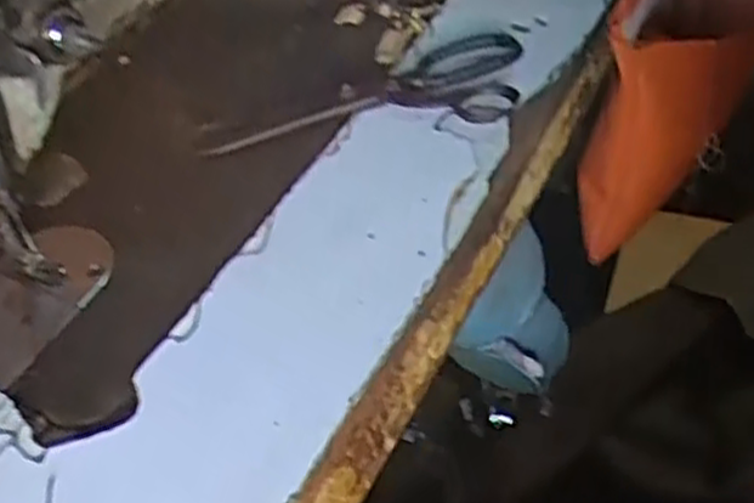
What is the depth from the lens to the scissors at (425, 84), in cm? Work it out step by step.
Edges: (200, 151), (511, 106)
Actual size parallel to the image plane ≈ 17.5 cm
Size in pixels = √((511 − 200)² + (151 − 106)²) = 314 px
Focal length ≈ 920 px
Depth = focal length × actual size ÷ size in pixels = 920 × 17.5 ÷ 314 = 51.3 cm
